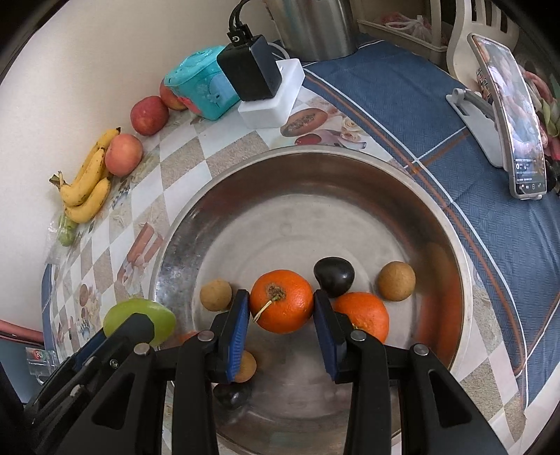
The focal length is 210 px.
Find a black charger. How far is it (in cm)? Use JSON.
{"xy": [247, 63], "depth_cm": 14.0}
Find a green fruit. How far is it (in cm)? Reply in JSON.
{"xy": [162, 318], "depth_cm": 11.8}
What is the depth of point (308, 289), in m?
0.113
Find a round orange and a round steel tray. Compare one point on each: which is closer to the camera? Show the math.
Round orange: pixel (290, 310), depth ≈ 10.4 cm
Round steel tray: pixel (290, 207), depth ≈ 17.0 cm
Comparison: 10.4 < 17.0
Answer: round orange
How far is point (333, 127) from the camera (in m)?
0.184
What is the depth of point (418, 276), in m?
0.120
